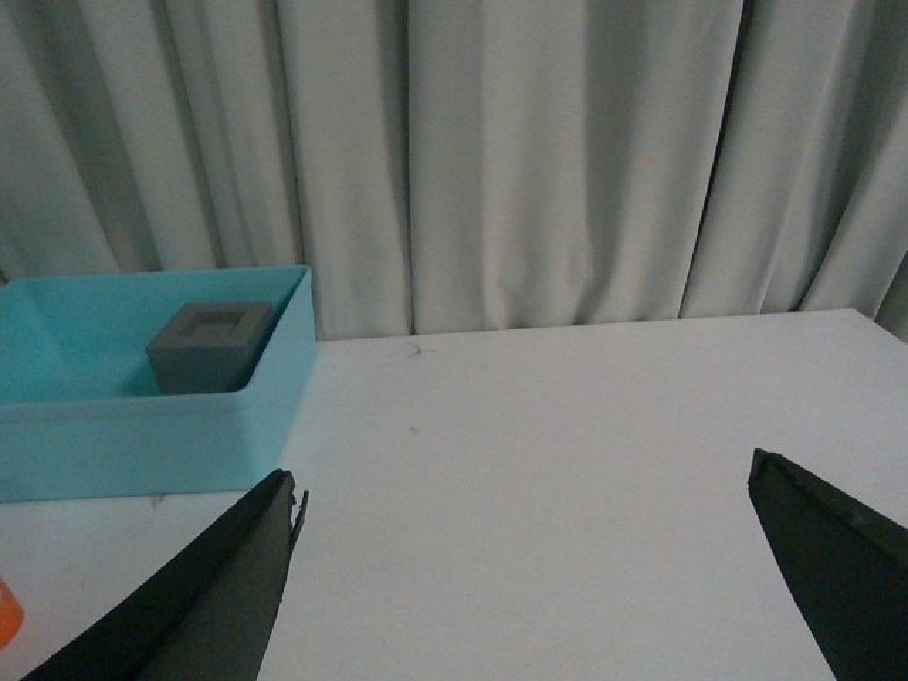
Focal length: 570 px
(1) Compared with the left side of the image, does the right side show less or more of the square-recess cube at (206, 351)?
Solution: Less.
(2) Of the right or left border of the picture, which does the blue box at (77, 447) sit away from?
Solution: Right.
